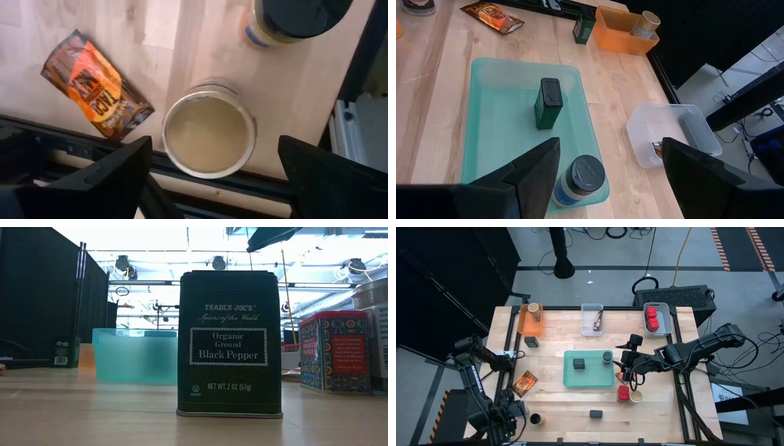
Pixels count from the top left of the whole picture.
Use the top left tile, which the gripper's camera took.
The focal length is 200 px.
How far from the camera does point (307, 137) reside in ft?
0.741

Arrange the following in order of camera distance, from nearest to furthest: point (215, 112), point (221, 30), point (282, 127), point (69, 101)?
point (215, 112) → point (221, 30) → point (282, 127) → point (69, 101)

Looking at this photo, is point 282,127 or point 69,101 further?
point 69,101

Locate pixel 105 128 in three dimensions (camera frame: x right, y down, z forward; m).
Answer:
(-0.116, 0.022, 0.250)

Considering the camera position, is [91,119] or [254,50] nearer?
[254,50]

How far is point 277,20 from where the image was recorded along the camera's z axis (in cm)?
9.9

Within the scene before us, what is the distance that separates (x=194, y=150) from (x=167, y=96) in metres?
0.120

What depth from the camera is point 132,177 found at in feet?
0.271

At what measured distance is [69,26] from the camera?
0.226 m

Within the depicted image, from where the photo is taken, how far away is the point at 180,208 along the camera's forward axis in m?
0.252

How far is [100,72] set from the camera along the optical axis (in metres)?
0.225

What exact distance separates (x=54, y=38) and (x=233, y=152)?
24.8cm

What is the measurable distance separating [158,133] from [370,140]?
0.767 feet

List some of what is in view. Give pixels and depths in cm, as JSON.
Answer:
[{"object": "tan jar", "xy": [209, 134], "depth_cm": 12.2}]

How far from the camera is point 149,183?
184 mm

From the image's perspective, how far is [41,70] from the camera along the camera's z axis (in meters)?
0.235

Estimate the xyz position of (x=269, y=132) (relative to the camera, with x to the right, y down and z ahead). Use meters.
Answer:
(0.087, 0.025, 0.230)

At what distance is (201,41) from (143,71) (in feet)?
0.246
